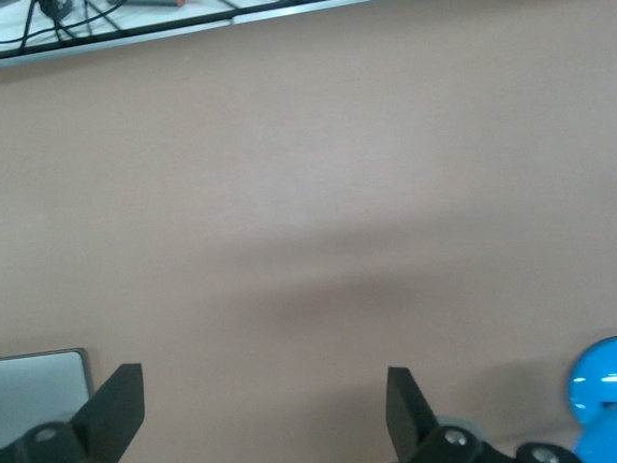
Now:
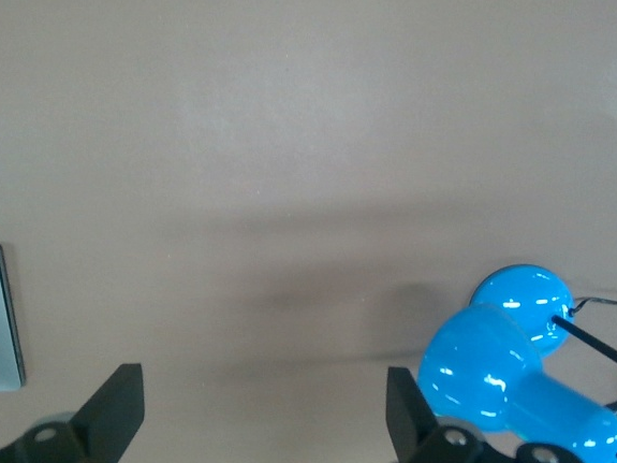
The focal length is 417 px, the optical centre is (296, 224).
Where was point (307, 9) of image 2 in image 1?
[376, 100]
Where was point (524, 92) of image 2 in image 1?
[600, 161]
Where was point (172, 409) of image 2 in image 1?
out of view
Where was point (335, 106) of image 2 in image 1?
[411, 191]
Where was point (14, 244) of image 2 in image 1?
[98, 348]
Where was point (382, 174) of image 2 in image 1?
[464, 253]
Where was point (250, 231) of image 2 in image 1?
[334, 320]
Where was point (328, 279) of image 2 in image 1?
[417, 364]
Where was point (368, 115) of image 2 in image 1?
[445, 196]
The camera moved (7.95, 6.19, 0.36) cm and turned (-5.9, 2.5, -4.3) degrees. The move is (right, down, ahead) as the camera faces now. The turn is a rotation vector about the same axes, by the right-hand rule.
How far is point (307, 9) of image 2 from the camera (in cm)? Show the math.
In image 1: (376, 100)
Lens distortion: small
Without the rotation = (376, 100) rotated by (5.9, -2.5, 4.3) degrees = (371, 59)
Shift in x = 371 - 307 = 64 px
Pixels from centre = 371 - 296 = 75 px
Depth = (focal length * move right - pixels from centre * move ahead) / shift = (417 * 7.95 - 75 * 0.36) / 64 = (3315.15 - 27) / 64 = 3288.15 / 64 = 51.4 cm
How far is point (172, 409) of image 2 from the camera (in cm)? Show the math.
In image 1: out of view, so can't triangulate
Depth by eye ~ 59.5 cm
